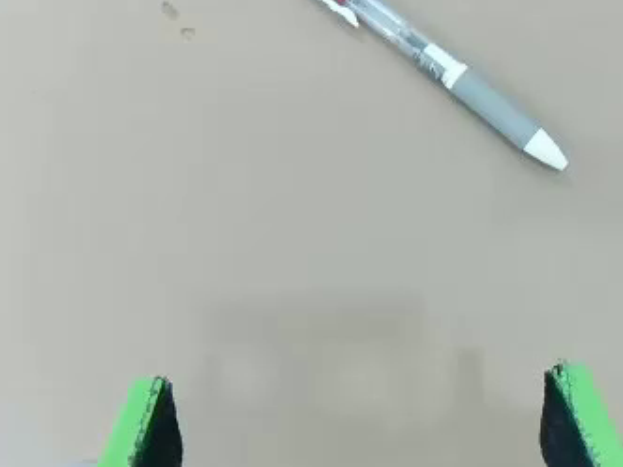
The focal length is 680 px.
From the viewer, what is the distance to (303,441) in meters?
0.247

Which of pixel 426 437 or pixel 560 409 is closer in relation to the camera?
pixel 560 409

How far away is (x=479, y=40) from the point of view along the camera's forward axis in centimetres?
24.5

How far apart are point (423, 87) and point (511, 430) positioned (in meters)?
0.131

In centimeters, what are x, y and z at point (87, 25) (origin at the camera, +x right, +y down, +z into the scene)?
(-9.8, -8.9, 27.4)

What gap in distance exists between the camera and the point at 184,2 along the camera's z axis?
0.267 m

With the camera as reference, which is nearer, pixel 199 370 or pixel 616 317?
pixel 616 317

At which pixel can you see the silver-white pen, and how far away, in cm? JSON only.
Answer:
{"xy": [425, 59], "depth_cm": 24.1}

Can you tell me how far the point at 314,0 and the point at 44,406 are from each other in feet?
0.658

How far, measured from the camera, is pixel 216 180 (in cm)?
25.9

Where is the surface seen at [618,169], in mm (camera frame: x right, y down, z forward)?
(113, -23, 233)

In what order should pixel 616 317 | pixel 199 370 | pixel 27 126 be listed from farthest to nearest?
1. pixel 27 126
2. pixel 199 370
3. pixel 616 317

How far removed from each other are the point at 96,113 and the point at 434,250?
148 millimetres

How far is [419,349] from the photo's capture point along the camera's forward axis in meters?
0.242

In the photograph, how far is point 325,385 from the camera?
0.247 metres

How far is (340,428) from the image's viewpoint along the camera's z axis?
245 millimetres

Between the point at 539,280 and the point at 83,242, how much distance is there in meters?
0.178

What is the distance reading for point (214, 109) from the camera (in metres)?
0.261
